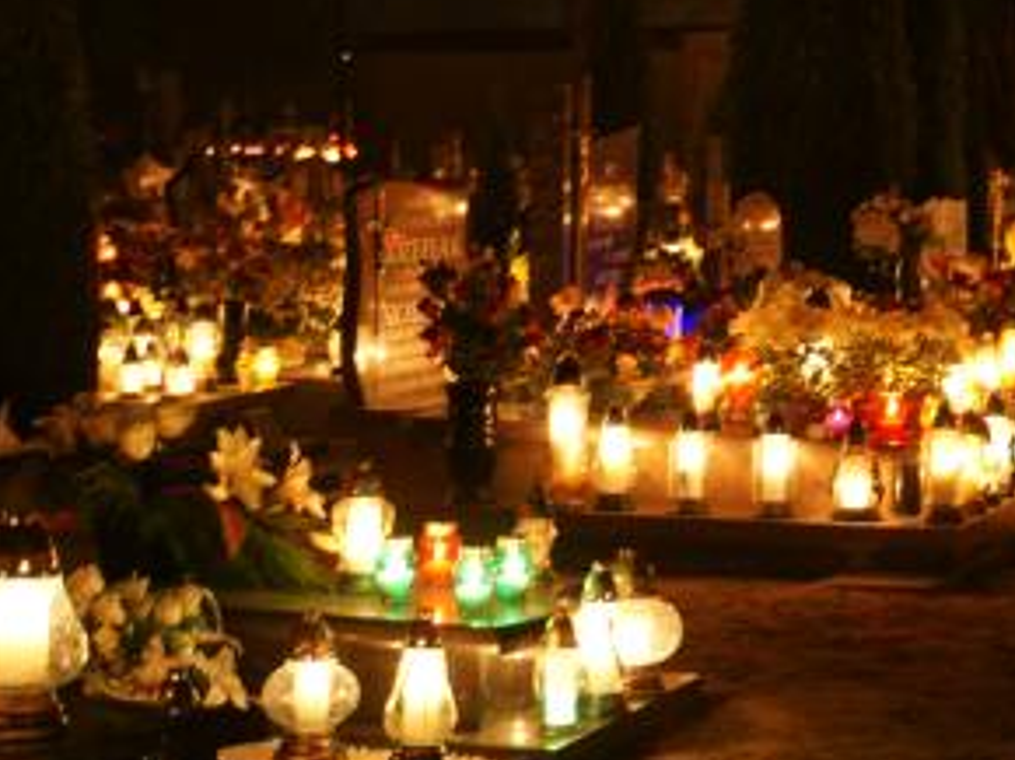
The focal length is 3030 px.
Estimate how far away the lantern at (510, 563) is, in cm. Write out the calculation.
Opposite edges: (510, 536), (509, 599)
Real size ≈ 13.4 cm
Size in pixels = √((510 - 509)² + (599 - 536)²) = 63 px
Distance from the camera = focal length · real size / size in pixels = 3030 · 13.4 / 63 = 644.5 cm
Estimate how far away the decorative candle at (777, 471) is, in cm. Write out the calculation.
Opposite edges: (774, 413), (774, 516)
Real size ≈ 30.2 cm
Size in pixels = 516 - 413 = 103 px
Distance from the camera = focal length · real size / size in pixels = 3030 · 30.2 / 103 = 888.4 cm
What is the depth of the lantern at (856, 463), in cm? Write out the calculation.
Opposite edges: (855, 417), (855, 520)
Real size ≈ 30.1 cm
Size in pixels = 520 - 417 = 103 px
Distance from the camera = focal length · real size / size in pixels = 3030 · 30.1 / 103 = 885.5 cm
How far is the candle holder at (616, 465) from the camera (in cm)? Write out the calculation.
Opposite edges: (613, 409), (613, 509)
Real size ≈ 32.6 cm
Size in pixels = 509 - 409 = 100 px
Distance from the camera = focal length · real size / size in pixels = 3030 · 32.6 / 100 = 987.8 cm
